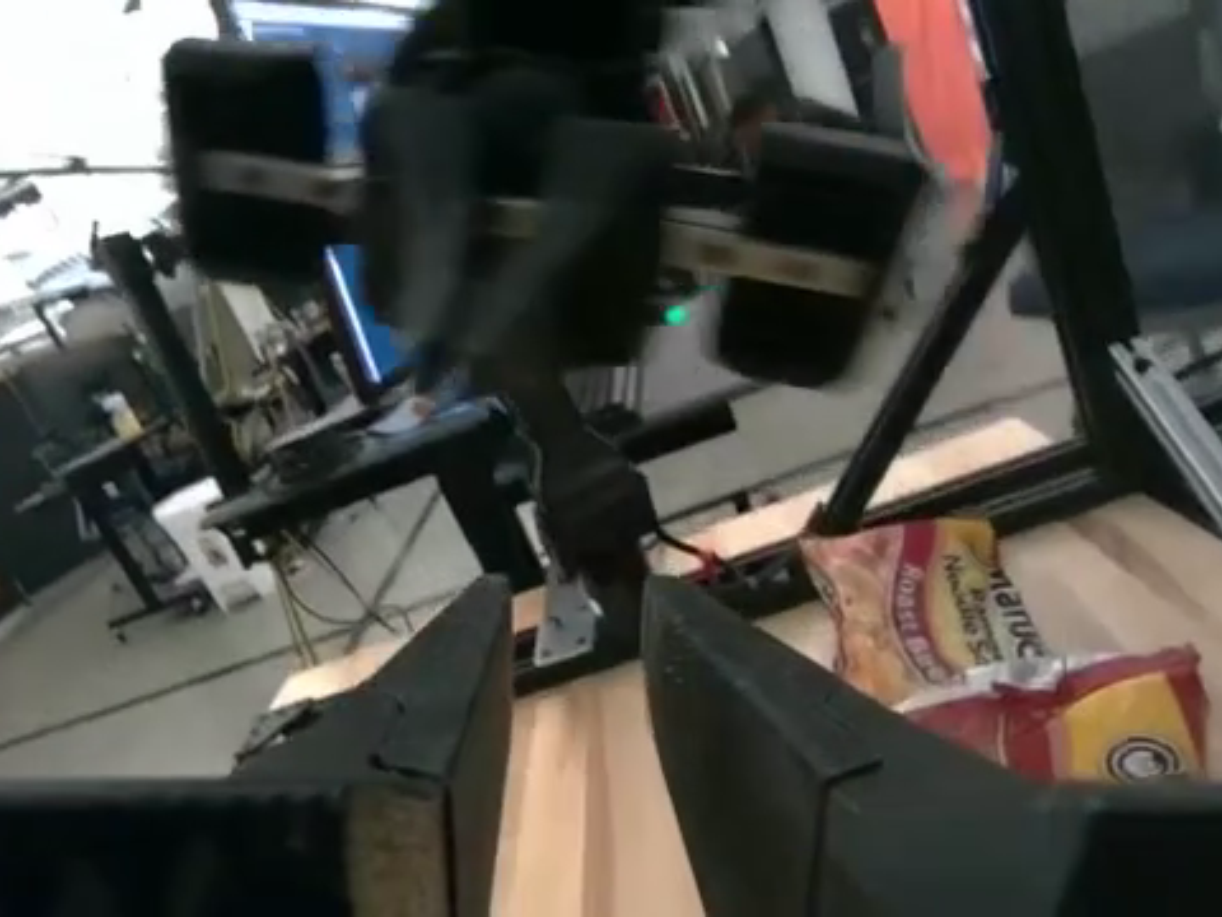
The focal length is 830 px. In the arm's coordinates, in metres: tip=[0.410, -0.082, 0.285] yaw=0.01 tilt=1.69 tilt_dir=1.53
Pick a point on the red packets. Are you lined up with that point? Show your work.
Red packets: at (1006, 676)
Where the gripper would land if it went straight down: below the image
Gap right in the image ≈ 0.123 m
Gap up in the image ≈ 0.169 m
Image right, in the arm's axes = (cos(yaw), sin(yaw)) = (cos(0.01), sin(0.01)) = (1.000, 0.010)
Image up, in the arm's axes = (-sin(yaw), cos(yaw)) = (-0.010, 1.000)
Move = gap right * image right + gap up * image up = 0.123 * (1.000, 0.010) + 0.169 * (-0.010, 1.000) = (0.121, 0.170) m
Target = tip + move = (0.410, -0.082) + (0.121, 0.170) = (0.531, 0.088) m
Length of the move = sqrt(0.121^2 + 0.170^2) = 0.209 m
Lined up (within 0.02 m)? 0.209 >= 0.02, so no
